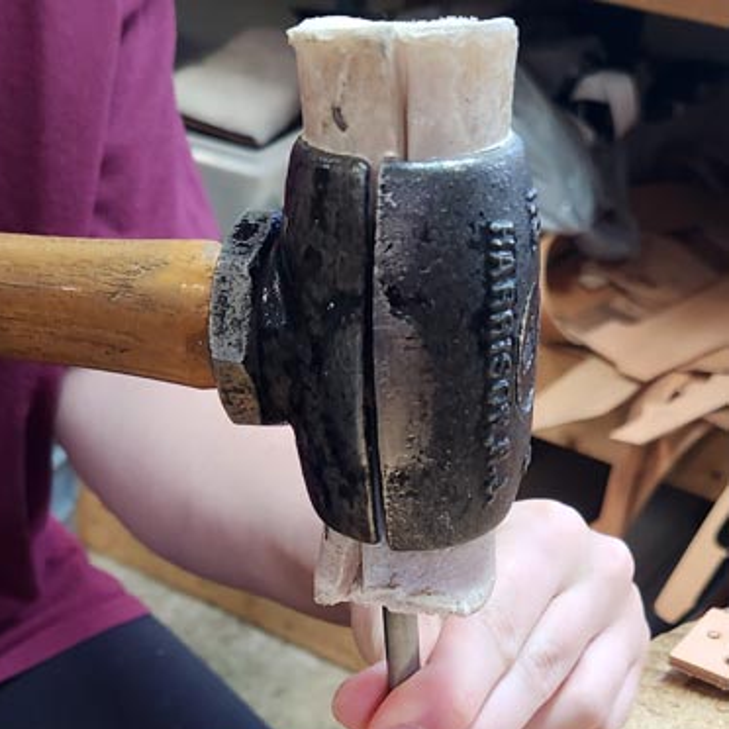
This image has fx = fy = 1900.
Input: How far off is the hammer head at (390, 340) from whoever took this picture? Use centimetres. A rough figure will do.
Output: around 43 centimetres
